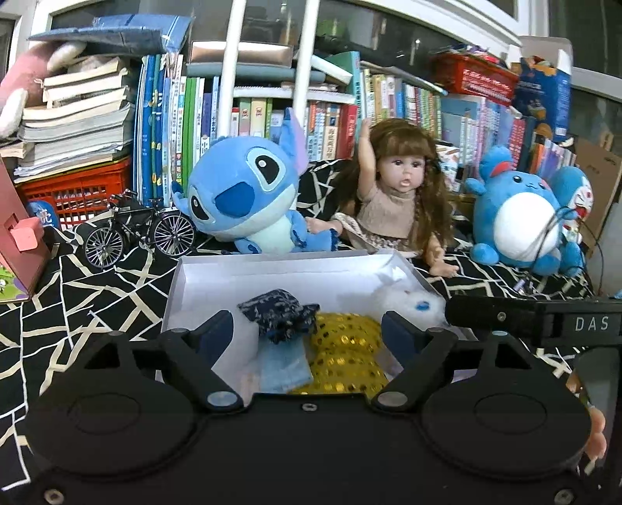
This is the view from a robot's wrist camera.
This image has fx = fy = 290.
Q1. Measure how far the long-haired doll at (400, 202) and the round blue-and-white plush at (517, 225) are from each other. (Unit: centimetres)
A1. 23.1 cm

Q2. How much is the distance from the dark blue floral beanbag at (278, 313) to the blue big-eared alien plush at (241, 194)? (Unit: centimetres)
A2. 13.8 cm

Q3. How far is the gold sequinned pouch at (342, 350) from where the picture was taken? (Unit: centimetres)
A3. 23.6 cm

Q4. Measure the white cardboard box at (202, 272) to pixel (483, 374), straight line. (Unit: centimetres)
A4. 33.3 cm

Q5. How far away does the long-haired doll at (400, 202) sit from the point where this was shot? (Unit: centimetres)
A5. 42.2 cm

